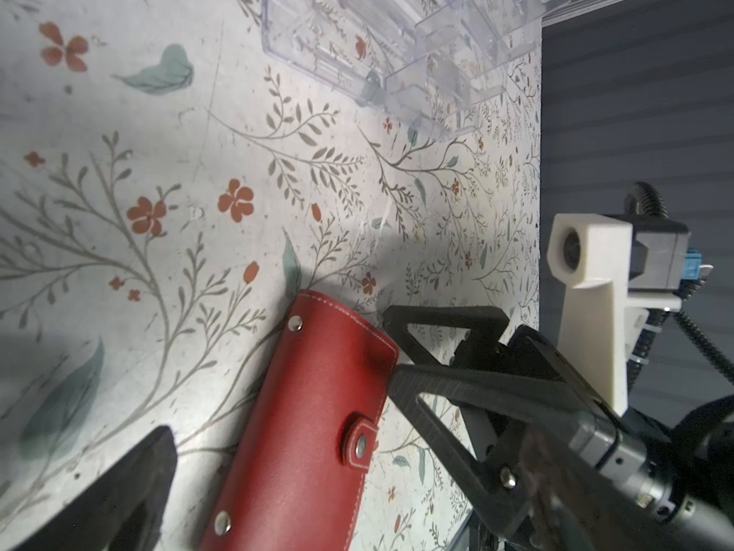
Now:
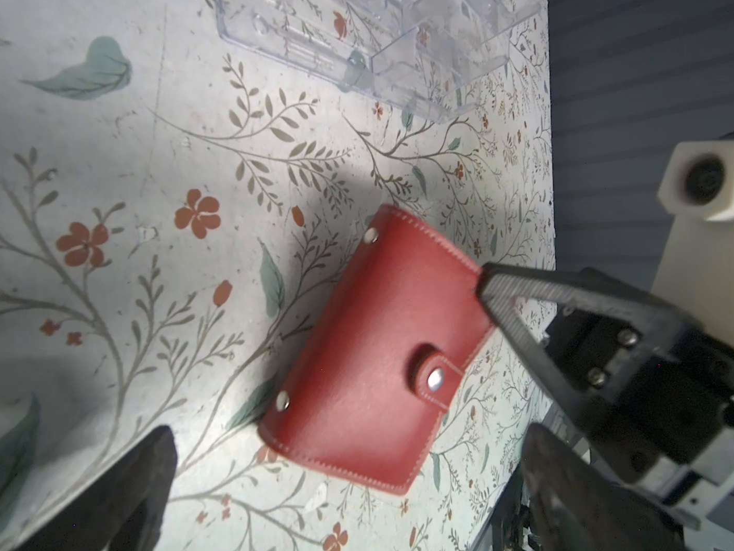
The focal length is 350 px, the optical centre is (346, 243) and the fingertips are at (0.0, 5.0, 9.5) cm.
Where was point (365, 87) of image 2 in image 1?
[378, 103]
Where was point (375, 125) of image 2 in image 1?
[385, 138]
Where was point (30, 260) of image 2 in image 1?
[107, 224]
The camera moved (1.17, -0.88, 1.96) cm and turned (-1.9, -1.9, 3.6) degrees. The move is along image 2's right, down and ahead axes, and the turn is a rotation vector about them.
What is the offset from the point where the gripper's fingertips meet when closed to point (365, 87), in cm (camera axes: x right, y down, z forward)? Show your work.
In image 1: (378, 103)
Lens distortion: small
Without the rotation = (378, 103) rotated by (1.9, 1.9, -3.6) degrees = (381, 87)
Shift in x = 381 - 365 = 16 px
Pixels from centre = 381 - 346 = 35 px
Depth = (focal length · move right - pixels from centre · move ahead) / shift = (350 · 1.17 - 35 · 1.96) / 16 = (409.5 - 68.6) / 16 = 340.9 / 16 = 21.3 cm
Right of the camera ≈ 1.2 cm
Down from the camera ≈ -8.9 cm
From the fingertips = (right, down, depth) - fingertips = (1.2, -8.9, 21.3) - (0.0, 5.0, 9.5) = (1.2, -13.9, 11.8) cm
Between the fingers? no
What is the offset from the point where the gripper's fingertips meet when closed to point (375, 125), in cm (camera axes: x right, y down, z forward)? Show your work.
In image 1: (385, 138)
Lens distortion: small
Without the rotation = (385, 138) rotated by (1.9, 1.9, -3.6) degrees = (390, 122)
Shift in x = 390 - 375 = 15 px
Pixels from centre = 390 - 346 = 44 px
Depth = (focal length · move right - pixels from centre · move ahead) / shift = (350 · 1.17 - 44 · 1.96) / 15 = (409.5 - 86.24) / 15 = 323.26 / 15 = 21.6 cm
Right of the camera ≈ 1.8 cm
Down from the camera ≈ -6.8 cm
From the fingertips = (right, down, depth) - fingertips = (1.8, -6.8, 21.6) - (0.0, 5.0, 9.5) = (1.8, -11.8, 12.1) cm
Between the fingers? no
